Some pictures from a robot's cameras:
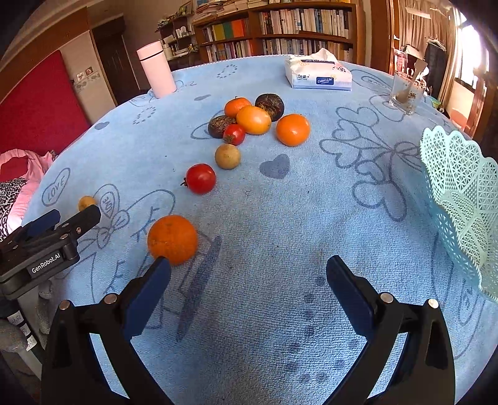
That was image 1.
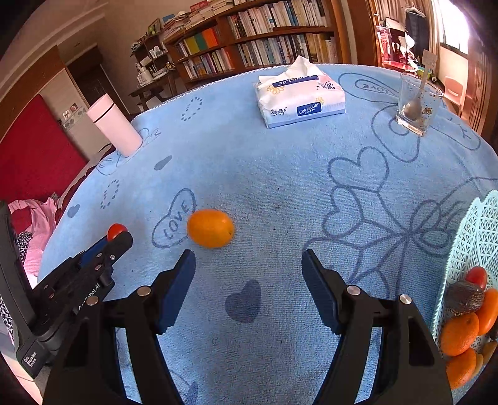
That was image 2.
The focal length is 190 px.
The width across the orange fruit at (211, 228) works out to 1.8 inches.
